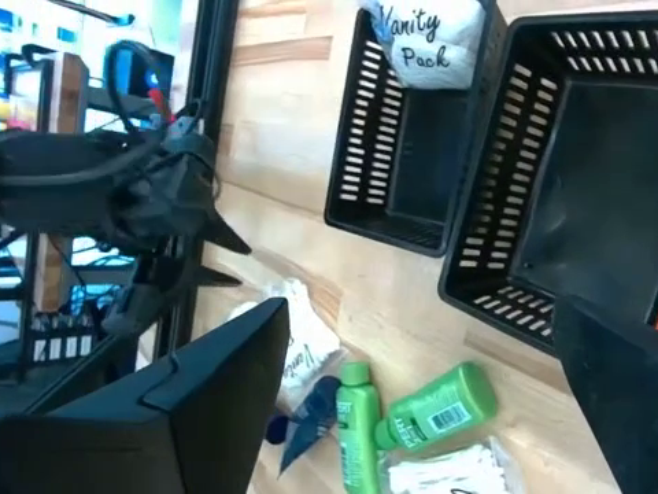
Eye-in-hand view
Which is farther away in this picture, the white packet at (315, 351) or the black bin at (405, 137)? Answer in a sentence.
Comparing how far the white packet at (315, 351) and the black bin at (405, 137) are from the camera, the farther is the white packet.
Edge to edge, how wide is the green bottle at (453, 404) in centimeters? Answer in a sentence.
A grasp on the green bottle at (453, 404) requires a jaw opening of about 3.3 cm.
